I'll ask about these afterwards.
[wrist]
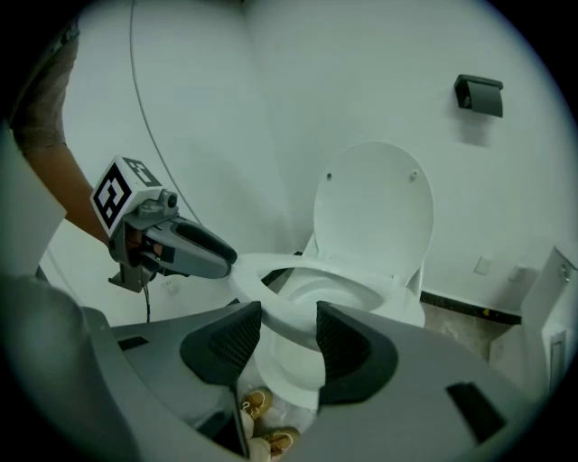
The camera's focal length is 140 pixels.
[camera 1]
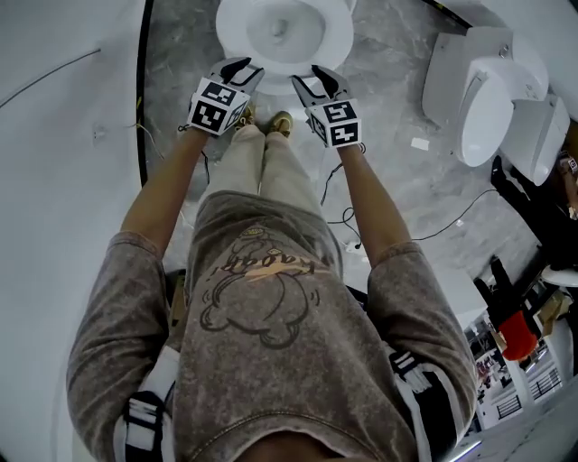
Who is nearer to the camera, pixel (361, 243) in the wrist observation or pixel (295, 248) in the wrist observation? pixel (361, 243) in the wrist observation
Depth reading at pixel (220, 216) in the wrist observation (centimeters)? 72.7
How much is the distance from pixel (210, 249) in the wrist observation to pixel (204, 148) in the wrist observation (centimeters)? 67.6
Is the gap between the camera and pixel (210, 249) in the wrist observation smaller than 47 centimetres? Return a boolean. True
